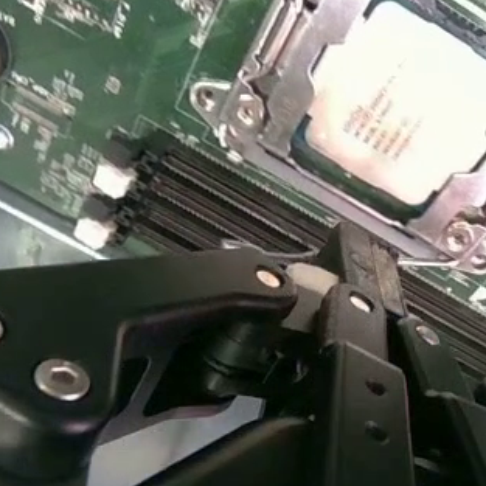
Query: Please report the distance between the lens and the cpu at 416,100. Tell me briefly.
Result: Somewhere near 0.158 metres.
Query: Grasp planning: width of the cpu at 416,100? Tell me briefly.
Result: About 0.049 metres.
